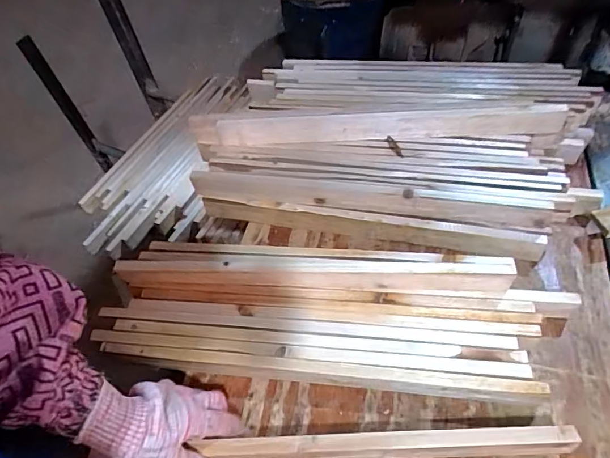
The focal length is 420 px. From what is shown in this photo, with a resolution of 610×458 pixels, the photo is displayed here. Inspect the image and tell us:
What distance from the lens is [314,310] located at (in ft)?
1.71

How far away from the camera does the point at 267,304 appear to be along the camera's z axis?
20.96 inches

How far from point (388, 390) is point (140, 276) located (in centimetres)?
34.0

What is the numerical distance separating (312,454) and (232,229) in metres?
0.53

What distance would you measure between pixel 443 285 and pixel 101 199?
83.4cm

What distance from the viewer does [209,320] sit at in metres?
0.52

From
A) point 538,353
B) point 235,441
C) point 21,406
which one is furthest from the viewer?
point 538,353

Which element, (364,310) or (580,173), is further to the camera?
(580,173)

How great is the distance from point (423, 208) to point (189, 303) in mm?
336

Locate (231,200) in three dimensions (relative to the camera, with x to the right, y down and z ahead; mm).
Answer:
(-112, -43, 642)

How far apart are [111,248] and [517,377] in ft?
2.66

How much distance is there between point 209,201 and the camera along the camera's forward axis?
2.138ft

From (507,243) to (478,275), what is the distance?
0.350 feet

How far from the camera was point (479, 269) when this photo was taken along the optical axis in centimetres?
48.8

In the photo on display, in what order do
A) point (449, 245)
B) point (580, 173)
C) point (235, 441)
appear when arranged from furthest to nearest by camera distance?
point (580, 173) > point (449, 245) > point (235, 441)

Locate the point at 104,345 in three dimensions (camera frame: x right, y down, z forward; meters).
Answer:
(-0.244, 0.142, 0.515)

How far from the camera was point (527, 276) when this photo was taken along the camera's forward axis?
566 millimetres

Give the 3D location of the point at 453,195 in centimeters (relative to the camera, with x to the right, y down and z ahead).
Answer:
(19.9, -4.5, 56.9)

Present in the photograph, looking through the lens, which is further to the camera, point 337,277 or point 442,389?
point 337,277

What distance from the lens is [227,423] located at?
0.45 meters

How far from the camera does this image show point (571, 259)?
1.888 feet

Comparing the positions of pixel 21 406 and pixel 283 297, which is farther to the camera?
pixel 283 297

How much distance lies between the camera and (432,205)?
572mm
